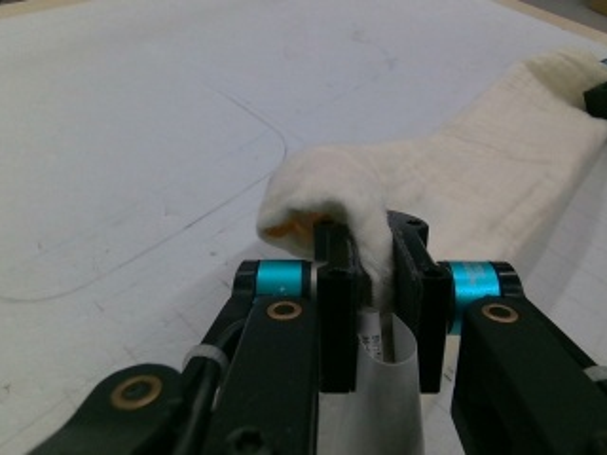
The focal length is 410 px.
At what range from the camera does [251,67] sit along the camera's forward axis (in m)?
0.271

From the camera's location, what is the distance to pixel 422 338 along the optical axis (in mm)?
79

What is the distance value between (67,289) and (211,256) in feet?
0.170

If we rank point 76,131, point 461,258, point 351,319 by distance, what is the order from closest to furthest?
point 351,319 < point 461,258 < point 76,131

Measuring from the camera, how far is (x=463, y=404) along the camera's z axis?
73 mm

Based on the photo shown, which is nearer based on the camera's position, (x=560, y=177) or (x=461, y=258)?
(x=461, y=258)

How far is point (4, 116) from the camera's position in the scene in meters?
0.216

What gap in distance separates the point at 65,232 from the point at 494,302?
16.3 centimetres

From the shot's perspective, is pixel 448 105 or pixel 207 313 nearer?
pixel 207 313

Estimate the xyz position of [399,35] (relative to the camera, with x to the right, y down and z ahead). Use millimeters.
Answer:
(78, -156, 329)

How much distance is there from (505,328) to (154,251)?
138mm

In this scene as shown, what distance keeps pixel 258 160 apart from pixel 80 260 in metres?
0.092

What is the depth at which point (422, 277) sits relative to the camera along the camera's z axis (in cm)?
7.9

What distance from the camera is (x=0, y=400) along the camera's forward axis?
12.7cm

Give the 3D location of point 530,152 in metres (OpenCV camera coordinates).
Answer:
(0.115, -0.038, 0.201)

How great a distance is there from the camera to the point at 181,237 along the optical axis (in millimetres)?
173

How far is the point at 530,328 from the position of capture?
0.064 metres
